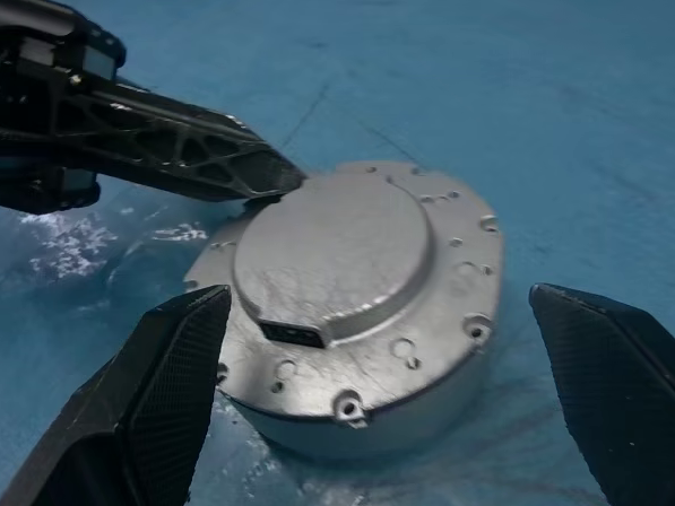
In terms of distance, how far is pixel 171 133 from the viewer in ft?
0.433

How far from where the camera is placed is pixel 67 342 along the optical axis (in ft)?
0.572

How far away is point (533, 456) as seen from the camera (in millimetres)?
127

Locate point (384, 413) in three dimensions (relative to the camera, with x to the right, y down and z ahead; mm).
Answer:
(11, 37, 103)

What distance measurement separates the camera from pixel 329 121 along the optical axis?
0.241m

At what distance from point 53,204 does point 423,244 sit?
0.114 meters

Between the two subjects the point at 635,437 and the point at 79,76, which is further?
the point at 79,76

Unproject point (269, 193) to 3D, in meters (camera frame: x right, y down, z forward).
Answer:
(-0.022, -0.019, 0.145)

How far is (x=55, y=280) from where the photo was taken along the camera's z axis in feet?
0.642

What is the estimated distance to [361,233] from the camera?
4.90 inches

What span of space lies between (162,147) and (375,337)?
85mm

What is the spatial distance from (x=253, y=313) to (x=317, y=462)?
5.3 centimetres

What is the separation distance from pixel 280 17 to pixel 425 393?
0.320 m

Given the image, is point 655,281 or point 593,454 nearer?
point 593,454

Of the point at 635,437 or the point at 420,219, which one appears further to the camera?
the point at 420,219

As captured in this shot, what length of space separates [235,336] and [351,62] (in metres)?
0.215

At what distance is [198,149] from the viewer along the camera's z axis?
0.134m

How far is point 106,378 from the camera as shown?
2.44 inches

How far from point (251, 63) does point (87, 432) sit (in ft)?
0.928

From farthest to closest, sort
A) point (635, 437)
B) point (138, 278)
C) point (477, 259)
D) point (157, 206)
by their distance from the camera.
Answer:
point (157, 206) → point (138, 278) → point (477, 259) → point (635, 437)

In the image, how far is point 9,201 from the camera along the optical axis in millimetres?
135

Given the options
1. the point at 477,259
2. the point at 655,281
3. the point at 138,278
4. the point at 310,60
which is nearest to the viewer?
the point at 477,259

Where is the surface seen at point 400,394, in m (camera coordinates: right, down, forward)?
(0.014, 0.032, 0.101)
